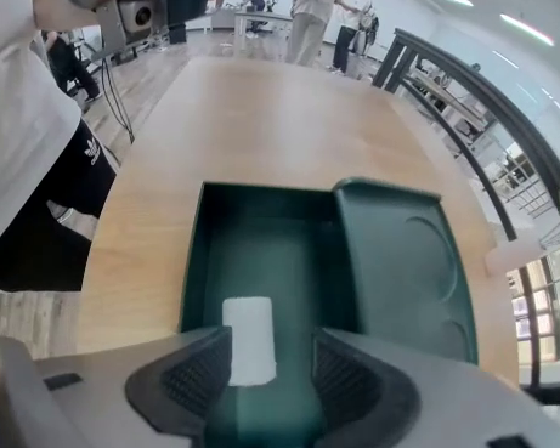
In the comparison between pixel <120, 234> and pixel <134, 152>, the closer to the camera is pixel <120, 234>.
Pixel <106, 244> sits 16.7 cm from the camera.
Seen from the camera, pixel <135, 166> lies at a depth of 23.8 cm.
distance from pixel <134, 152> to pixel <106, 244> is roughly 17.8 cm
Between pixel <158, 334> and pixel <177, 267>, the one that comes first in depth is pixel <158, 334>.
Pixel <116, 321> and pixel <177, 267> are 8.8 cm apart.
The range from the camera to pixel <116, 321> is 12.8 cm.
